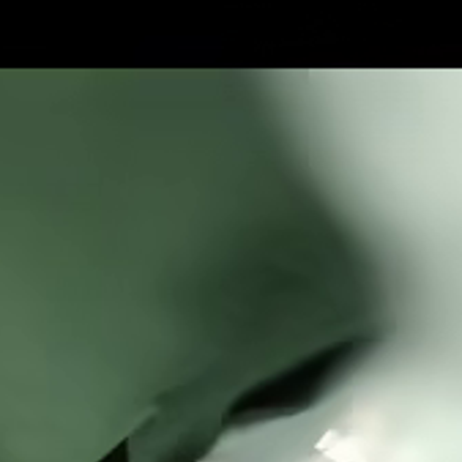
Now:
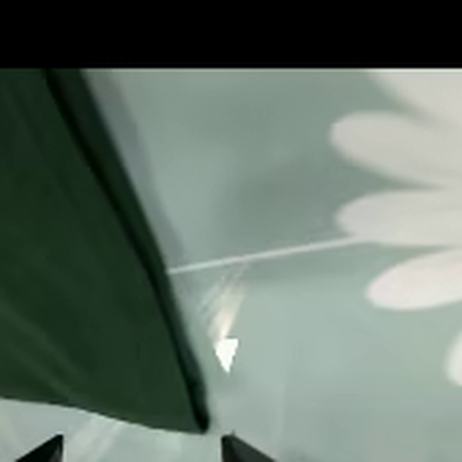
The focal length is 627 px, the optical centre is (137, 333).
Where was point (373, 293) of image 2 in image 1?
out of view
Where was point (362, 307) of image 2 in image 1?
out of view
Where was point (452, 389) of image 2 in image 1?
out of view
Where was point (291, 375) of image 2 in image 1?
out of view
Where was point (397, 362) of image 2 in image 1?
out of view
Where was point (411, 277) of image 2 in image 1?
out of view
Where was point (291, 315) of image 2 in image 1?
out of view
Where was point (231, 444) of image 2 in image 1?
on the gripper
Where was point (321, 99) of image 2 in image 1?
out of view
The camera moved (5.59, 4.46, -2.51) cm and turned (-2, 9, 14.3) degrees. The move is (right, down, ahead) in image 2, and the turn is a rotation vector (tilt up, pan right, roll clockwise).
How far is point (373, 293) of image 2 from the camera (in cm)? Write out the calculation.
In image 1: out of view, so can't triangulate
Estimated depth ~ 16.1 cm
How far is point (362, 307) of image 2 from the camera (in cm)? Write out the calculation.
In image 1: out of view, so can't triangulate
Estimated depth ~ 16.4 cm
